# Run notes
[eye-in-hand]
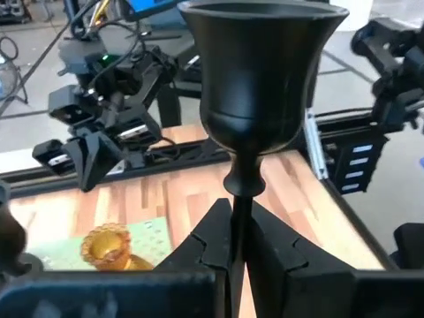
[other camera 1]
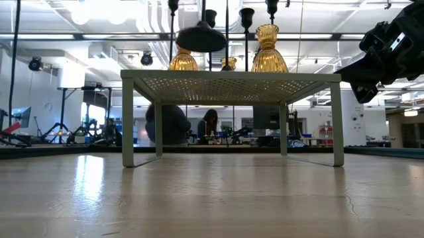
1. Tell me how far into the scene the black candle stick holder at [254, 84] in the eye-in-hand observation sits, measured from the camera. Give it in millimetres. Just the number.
70
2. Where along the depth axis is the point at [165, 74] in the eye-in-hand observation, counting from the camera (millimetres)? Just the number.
709
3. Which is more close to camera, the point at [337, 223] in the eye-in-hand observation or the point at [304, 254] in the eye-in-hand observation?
point at [304, 254] in the eye-in-hand observation
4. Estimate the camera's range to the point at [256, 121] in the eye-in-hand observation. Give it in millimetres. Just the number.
74
